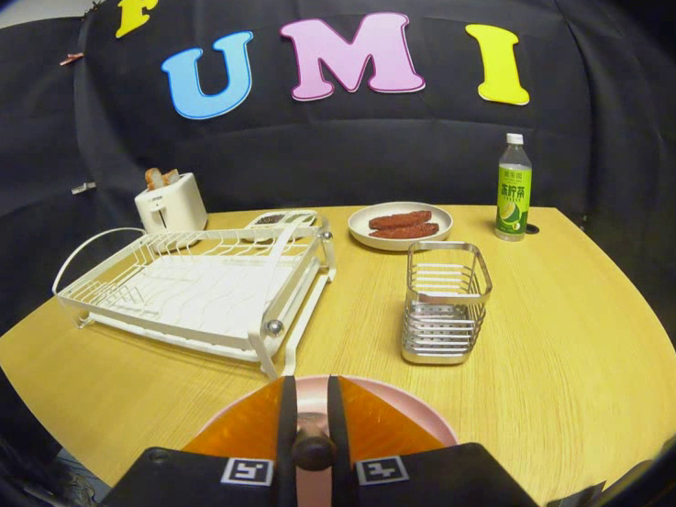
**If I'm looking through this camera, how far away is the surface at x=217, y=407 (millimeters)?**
223 millimeters.

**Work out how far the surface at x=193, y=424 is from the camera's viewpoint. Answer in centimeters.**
20.2 centimeters.

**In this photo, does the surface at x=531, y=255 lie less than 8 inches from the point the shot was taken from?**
No.

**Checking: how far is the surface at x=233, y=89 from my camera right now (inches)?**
25.8 inches.

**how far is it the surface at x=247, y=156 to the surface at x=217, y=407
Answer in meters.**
0.718 meters.

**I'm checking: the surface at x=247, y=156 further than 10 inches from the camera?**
Yes.

